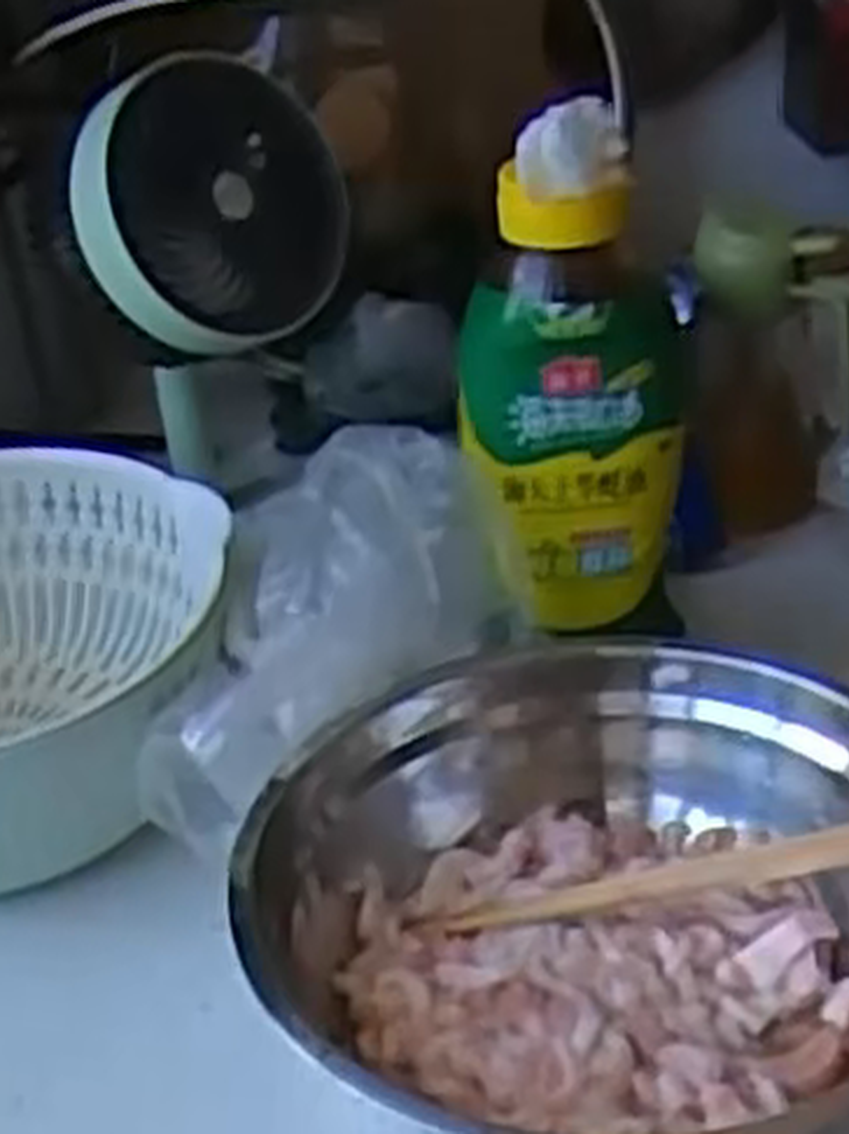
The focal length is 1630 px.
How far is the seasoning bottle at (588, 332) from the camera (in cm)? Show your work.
Opposite edges: (571, 97), (571, 635)
Real size: about 22.7 cm
Apparent size = 635 - 97 = 538 px
Depth = focal length * real size / apparent size = 1630 * 22.7 / 538 = 68.8 cm
